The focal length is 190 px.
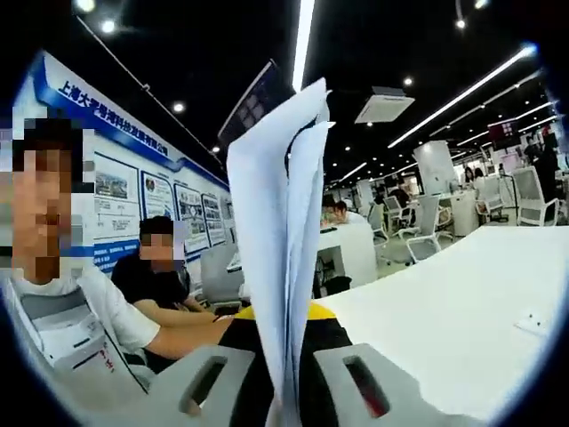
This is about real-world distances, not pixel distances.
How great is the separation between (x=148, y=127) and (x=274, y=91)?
228.3 cm

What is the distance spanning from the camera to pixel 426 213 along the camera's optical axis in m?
1.571

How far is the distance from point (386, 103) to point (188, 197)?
369.7 cm

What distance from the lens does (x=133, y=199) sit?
1.475 metres

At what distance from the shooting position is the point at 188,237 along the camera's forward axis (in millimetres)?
2602

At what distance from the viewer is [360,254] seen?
1.979 metres

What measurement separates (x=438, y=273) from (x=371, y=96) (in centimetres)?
281.3

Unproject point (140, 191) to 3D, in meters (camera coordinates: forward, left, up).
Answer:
(1.607, 1.603, 0.268)

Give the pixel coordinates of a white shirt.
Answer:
(126, 318)

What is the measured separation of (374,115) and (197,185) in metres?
3.629

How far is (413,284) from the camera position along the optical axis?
0.397 meters

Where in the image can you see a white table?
(444,329)

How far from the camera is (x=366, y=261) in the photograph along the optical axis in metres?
1.968

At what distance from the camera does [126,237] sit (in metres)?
1.274

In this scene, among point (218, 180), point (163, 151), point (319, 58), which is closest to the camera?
point (319, 58)

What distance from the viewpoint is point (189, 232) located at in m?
2.690

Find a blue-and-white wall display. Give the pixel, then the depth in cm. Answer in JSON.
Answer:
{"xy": [133, 169], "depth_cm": 152.1}

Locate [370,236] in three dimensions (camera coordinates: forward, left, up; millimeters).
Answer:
(2008, -994, -236)

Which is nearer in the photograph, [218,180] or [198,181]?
[198,181]

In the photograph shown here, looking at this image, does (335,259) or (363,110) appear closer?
(335,259)

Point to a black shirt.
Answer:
[159, 286]
